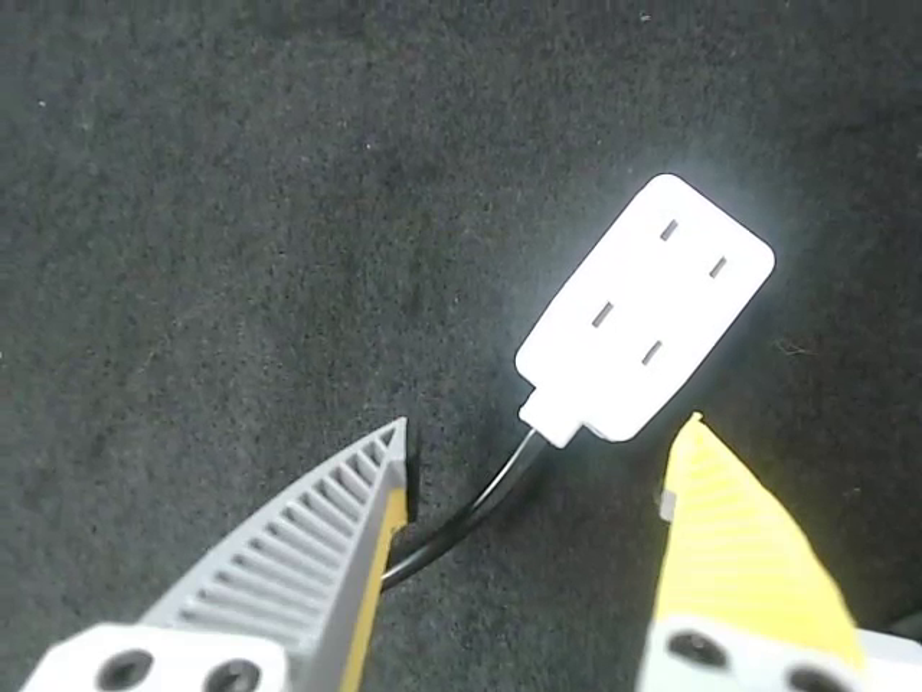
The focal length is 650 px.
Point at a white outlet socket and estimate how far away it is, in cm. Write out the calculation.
Pixel: (646, 330)
Endpoints: (546, 432), (722, 210)
Size in the image = sqrt((722 - 546)**2 + (432 - 210)**2) = 283 px
Real size ~ 5.6 cm
Distance = focal length * real size / size in the image = 650 * 5.6 / 283 = 12.9 cm
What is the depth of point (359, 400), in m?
0.152
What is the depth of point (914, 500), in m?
0.142
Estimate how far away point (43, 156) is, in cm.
16.0
